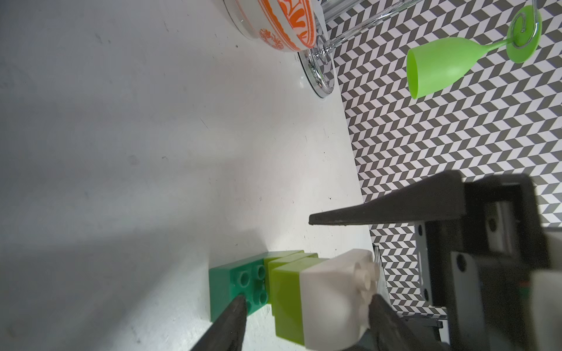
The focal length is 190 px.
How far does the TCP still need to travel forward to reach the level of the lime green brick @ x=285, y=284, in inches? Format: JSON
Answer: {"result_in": 0.5}
